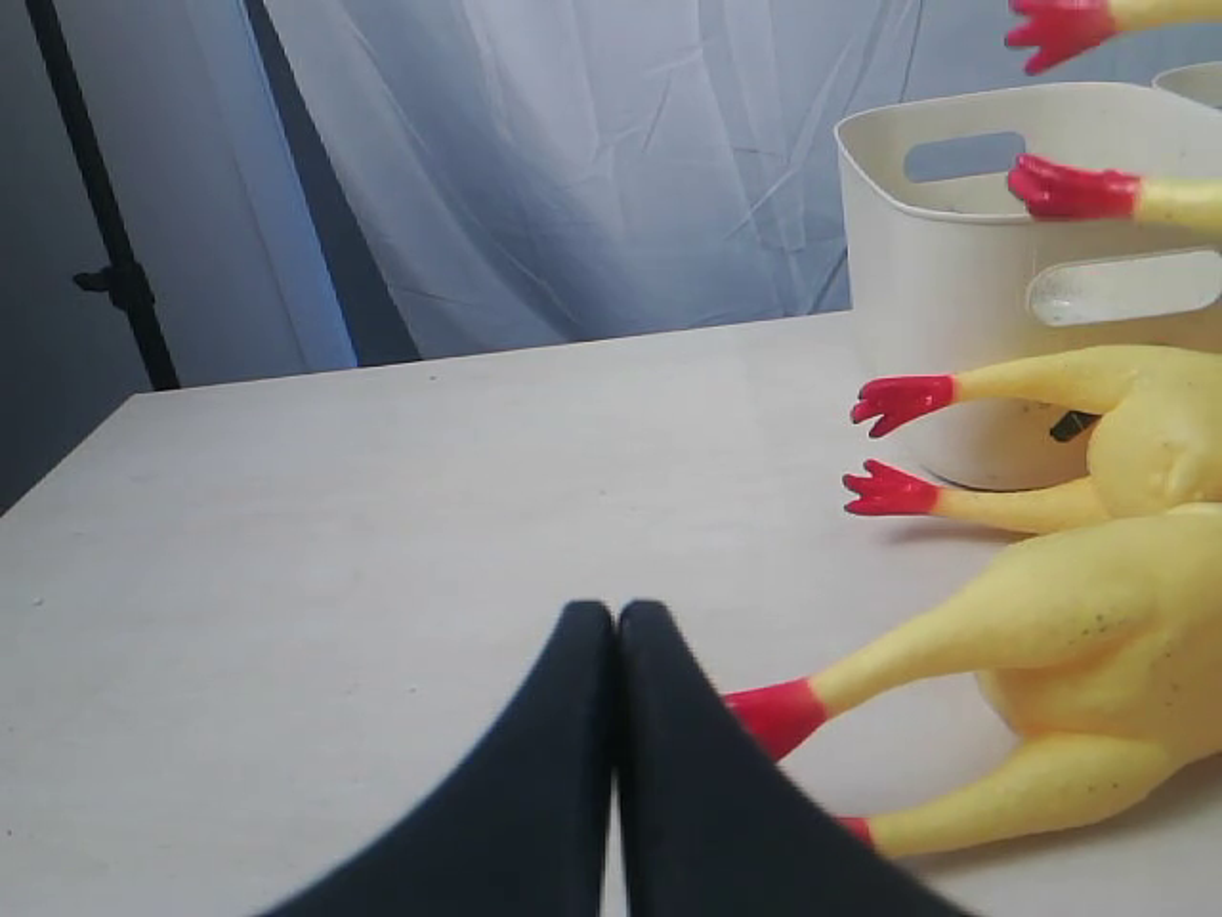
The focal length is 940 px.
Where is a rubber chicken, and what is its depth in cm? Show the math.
Position in the image: (1089, 629)
Edges: (965, 588), (1088, 821)
Size in pixels = sqrt((1088 - 965)^2 + (821 - 588)^2) = 263 px
True size ≈ 8.2 cm
Distance = focal length * true size / size in pixels = 940 * 8.2 / 263 = 29.3 cm
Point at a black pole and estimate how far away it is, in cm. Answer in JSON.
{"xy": [121, 277], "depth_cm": 79.2}
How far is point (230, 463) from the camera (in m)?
0.61
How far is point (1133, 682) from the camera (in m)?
0.28
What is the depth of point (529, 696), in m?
0.09
